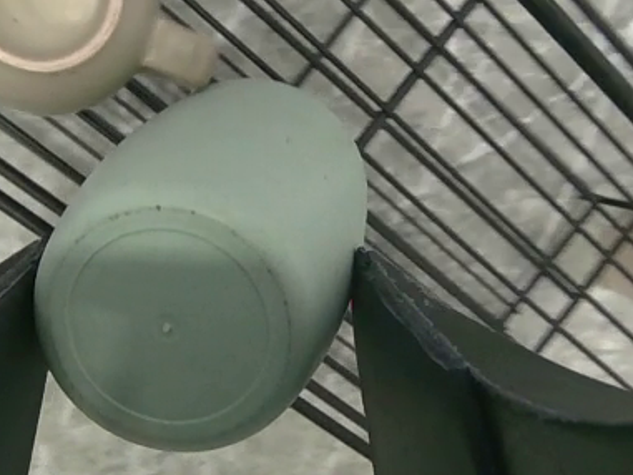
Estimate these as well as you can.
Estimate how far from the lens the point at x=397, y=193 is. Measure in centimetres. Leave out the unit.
41.5
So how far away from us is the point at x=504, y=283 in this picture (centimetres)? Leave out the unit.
45.2
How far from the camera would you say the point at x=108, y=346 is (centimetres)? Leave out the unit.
11.8
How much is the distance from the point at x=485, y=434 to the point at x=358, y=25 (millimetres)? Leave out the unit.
341
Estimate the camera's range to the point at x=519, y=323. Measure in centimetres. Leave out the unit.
47.3
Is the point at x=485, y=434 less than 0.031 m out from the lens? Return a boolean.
false
